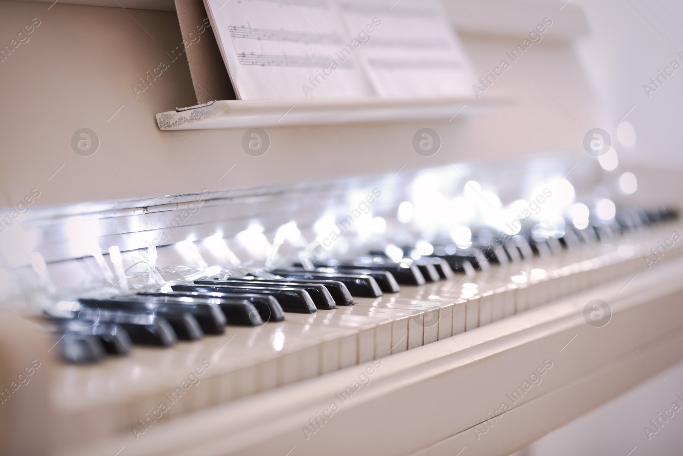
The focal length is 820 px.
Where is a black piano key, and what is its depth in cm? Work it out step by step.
Position in the image: (310, 289)
Edges: (194, 281), (334, 300)
Apparent span = sqrt((334 - 194)^2 + (300 - 281)^2) = 141 px
Physical span ≈ 8.0 cm
Depth = focal length * physical span / apparent span = 820 * 8.0 / 141 = 46.5 cm
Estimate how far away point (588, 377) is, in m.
0.582
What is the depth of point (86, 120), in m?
0.468
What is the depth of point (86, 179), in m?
0.460
